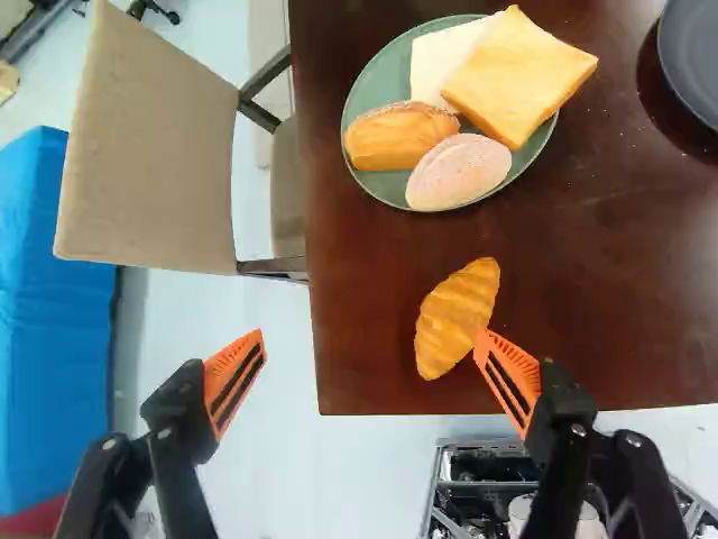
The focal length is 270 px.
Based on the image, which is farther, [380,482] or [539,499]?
[380,482]

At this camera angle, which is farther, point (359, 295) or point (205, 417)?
point (359, 295)

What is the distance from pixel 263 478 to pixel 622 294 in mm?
1471

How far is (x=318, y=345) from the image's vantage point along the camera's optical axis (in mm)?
357

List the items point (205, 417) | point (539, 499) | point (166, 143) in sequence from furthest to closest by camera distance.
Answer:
point (166, 143)
point (205, 417)
point (539, 499)

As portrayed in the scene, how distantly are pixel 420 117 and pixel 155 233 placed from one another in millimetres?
477

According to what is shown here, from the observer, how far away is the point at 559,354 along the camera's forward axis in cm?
26.6

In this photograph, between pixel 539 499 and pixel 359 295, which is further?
pixel 359 295

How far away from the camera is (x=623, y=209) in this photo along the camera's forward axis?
0.860 ft

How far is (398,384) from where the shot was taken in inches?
12.42

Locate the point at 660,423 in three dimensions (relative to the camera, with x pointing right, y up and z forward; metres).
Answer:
(0.844, -0.415, 0.735)

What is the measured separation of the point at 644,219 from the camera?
0.255 meters

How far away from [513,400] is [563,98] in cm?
30.3

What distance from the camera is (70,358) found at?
130.8 cm

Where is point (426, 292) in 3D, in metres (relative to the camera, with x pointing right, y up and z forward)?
(0.068, -0.014, 0.318)

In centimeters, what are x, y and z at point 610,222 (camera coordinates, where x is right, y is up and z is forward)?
(24.4, 5.9, 26.5)

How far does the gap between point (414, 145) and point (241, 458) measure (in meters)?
1.506

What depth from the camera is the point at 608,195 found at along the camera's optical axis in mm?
268

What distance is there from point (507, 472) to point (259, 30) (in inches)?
93.72

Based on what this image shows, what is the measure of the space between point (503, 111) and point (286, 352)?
1178mm

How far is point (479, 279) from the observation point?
271 mm

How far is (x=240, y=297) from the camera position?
4.409 ft

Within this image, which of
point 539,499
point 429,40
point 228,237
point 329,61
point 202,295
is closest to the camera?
point 539,499
